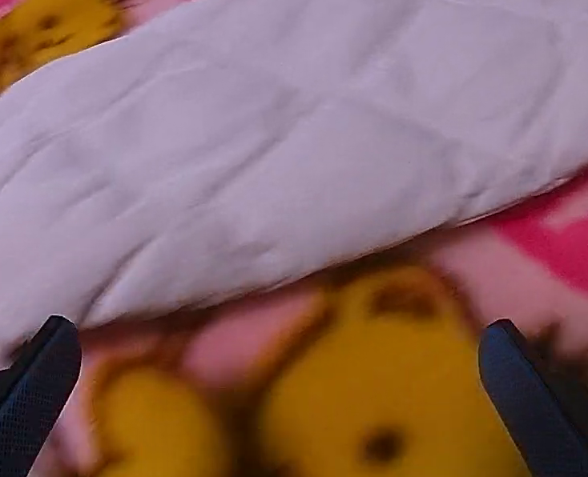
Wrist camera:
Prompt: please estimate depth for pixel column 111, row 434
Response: The camera is separated from pixel column 111, row 434 by 5.8 inches.

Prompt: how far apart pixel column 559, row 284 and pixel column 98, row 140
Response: A string stretched from pixel column 559, row 284 to pixel column 98, row 140 would measure 6.6 inches.

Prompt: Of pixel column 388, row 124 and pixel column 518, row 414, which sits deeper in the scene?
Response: Of the pair pixel column 388, row 124 and pixel column 518, row 414, the one farther out is pixel column 388, row 124.

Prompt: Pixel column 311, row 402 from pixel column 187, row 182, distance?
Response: The Euclidean distance from pixel column 311, row 402 to pixel column 187, row 182 measures 3.1 inches.

